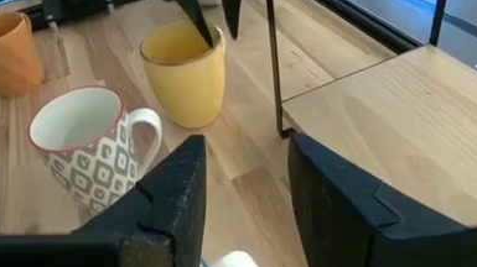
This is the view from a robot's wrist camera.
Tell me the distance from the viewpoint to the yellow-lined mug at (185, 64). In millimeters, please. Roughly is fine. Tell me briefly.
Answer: 397 mm from the camera.
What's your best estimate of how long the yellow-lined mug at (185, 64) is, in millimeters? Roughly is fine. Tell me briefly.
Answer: It comes to about 119 mm.
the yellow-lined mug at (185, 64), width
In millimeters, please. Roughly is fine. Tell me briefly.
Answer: It's about 82 mm across.
